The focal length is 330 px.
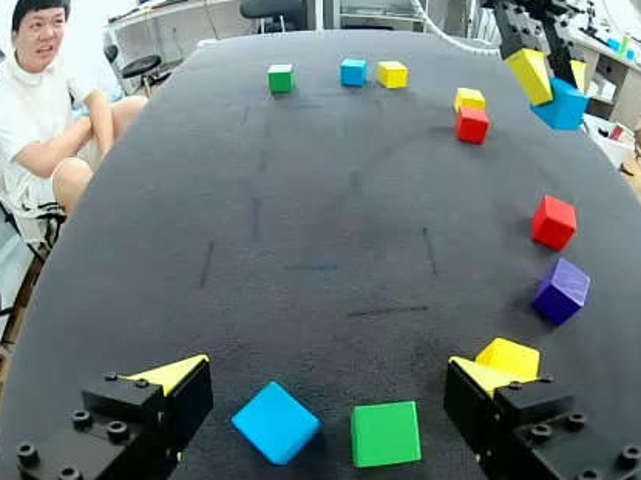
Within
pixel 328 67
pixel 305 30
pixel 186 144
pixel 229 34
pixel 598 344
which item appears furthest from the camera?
pixel 229 34

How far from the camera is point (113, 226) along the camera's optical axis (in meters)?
0.26

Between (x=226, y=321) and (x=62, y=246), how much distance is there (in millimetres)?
205

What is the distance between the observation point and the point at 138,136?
1.190 feet

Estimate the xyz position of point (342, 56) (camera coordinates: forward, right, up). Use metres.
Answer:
(0.499, 0.036, 0.318)

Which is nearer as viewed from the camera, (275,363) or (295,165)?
(275,363)

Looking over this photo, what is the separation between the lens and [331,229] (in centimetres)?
24.8

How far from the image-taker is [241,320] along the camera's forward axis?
0.660 feet

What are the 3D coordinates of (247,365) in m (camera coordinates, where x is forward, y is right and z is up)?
(0.181, -0.044, -0.075)

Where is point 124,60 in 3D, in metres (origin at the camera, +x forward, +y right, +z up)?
(2.211, -1.770, 1.613)

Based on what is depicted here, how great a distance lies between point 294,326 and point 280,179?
0.14m

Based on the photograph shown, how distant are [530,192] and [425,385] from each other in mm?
222

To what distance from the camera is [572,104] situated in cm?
15.8

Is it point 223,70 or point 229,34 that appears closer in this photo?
point 223,70

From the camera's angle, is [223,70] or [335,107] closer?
[335,107]

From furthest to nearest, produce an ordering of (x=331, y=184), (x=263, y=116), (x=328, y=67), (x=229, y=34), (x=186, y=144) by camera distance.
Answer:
(x=229, y=34), (x=328, y=67), (x=263, y=116), (x=186, y=144), (x=331, y=184)

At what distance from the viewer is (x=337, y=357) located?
184 mm

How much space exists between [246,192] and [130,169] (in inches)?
6.27

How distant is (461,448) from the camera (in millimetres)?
142

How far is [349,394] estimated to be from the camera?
0.17m

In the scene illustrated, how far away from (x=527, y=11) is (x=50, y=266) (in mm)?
484

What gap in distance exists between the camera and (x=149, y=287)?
8.56 inches

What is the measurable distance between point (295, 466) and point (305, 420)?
38 millimetres
